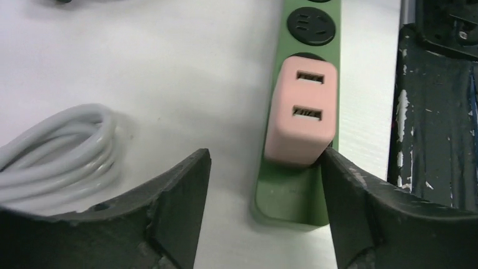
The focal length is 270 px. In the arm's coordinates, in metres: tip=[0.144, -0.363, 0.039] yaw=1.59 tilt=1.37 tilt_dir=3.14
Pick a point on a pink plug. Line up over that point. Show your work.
Pink plug: pixel (302, 111)
Where the gripper would land: (265, 153)
Offset right in the picture ~ 0.012 m
Offset up in the picture ~ 0.004 m
Picture right, in the arm's axes = (cos(yaw), sin(yaw)) = (cos(1.59), sin(1.59)) = (-0.019, 1.000)
Picture up, in the arm's axes = (-sin(yaw), cos(yaw)) = (-1.000, -0.019)
Move = offset right * picture right + offset up * picture up = 0.012 * (-0.019, 1.000) + 0.004 * (-1.000, -0.019) = (-0.004, 0.012) m
Goal = tip + move = (0.144, -0.363) + (-0.004, 0.012) = (0.140, -0.351) m
Distance to move = sqrt((-0.004)**2 + 0.012**2) = 0.013 m
Already lined up (within 0.02 m)? 0.013 < 0.02, so yes
